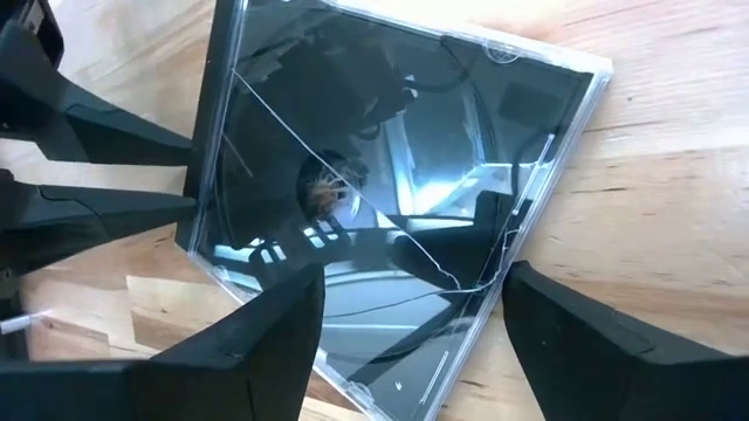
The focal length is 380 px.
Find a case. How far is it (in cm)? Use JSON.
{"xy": [389, 129], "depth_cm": 11.1}
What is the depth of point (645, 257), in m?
0.081
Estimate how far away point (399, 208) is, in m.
0.110
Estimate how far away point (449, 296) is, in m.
0.104
